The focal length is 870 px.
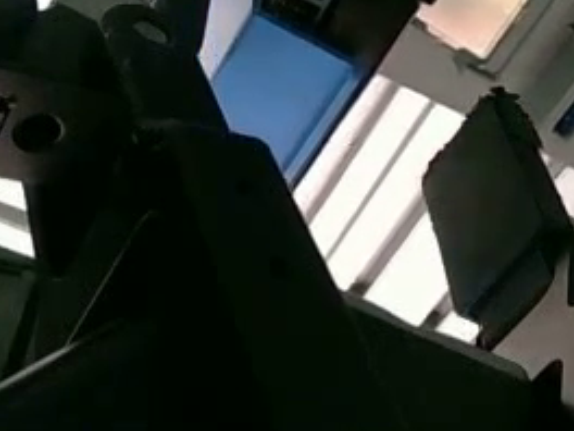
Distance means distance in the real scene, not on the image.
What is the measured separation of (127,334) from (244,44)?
0.074 meters

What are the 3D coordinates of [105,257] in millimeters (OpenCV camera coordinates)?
(-20, 4, 94)

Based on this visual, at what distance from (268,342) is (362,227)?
29.9 cm

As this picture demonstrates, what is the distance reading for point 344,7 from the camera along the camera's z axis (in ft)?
0.462

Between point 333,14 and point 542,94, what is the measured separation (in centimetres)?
18.8

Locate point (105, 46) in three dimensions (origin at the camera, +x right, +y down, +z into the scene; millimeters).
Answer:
(-22, -21, 105)

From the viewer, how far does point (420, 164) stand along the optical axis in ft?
1.150

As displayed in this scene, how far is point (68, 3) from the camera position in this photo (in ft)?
0.371

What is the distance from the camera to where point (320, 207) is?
362 mm

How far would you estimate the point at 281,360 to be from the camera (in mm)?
71

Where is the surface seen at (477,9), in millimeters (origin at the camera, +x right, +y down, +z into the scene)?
(65, -70, 289)

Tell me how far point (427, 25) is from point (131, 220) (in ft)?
0.745

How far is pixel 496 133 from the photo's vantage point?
14.3 cm

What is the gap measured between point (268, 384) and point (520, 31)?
253 millimetres

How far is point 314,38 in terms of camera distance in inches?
5.55

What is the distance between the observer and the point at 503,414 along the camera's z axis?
90 millimetres

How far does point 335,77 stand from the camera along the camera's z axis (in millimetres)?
144
